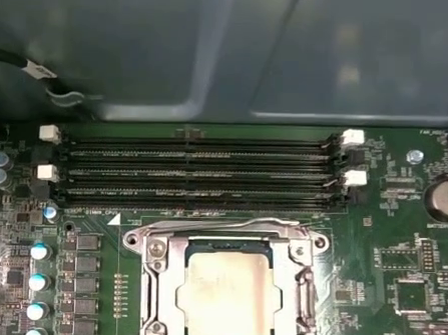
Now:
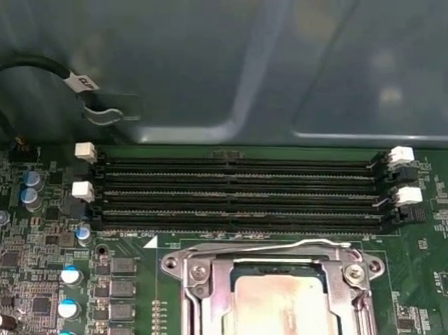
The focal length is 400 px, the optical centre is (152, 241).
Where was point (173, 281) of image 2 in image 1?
[134, 256]
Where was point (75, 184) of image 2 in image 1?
[40, 167]
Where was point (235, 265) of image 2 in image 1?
[190, 242]
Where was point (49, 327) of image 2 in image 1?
[22, 297]
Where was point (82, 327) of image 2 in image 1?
[52, 298]
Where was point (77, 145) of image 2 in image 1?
[41, 128]
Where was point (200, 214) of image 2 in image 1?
[161, 193]
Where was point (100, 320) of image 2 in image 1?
[68, 291]
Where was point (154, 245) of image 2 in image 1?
[117, 222]
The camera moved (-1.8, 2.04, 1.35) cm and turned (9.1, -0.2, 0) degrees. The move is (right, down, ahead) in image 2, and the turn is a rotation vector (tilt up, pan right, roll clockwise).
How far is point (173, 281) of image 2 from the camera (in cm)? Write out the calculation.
Same point in image 1: (134, 256)
Lens distortion: small
Corrected for the turn = (134, 256) rotated by (-9.1, 0.2, 0) degrees = (135, 321)
Disparity in y = 321 - 281 = 40 px
Pixels from centre = 321 - 241 = 80 px
Depth = (focal length * move down - pixels from centre * move ahead) / disparity = (400 * 2.04 - 80 * 1.35) / 40 = (816 - 108) / 40 = 708 / 40 = 17.7 cm
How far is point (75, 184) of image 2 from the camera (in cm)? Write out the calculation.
Same point in image 1: (40, 167)
Lens distortion: small
Corrected for the turn = (40, 167) rotated by (-9.1, 0.2, 0) degrees = (43, 231)
Disparity in y = 231 - 184 = 47 px
Pixels from centre = 231 - 241 = -10 px
Depth = (focal length * move down - pixels from centre * move ahead) / disparity = (400 * 2.04 - (-10) * 1.35) / 47 = (816 - (-13.5)) / 47 = 829.5 / 47 = 17.6 cm
